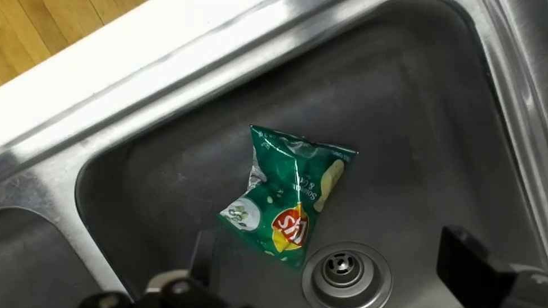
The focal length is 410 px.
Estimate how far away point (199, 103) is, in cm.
33.7
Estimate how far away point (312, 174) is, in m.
0.420
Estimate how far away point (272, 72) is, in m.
0.433
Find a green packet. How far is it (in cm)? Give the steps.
Pixel: (289, 190)
Edges: (252, 242), (303, 138)
Span in the image = √((303 - 252)² + (242 - 138)²) = 116 px
Real span ≈ 12.1 cm
Distance from the camera = focal length × real span / span in the image = 410 × 12.1 / 116 = 42.8 cm
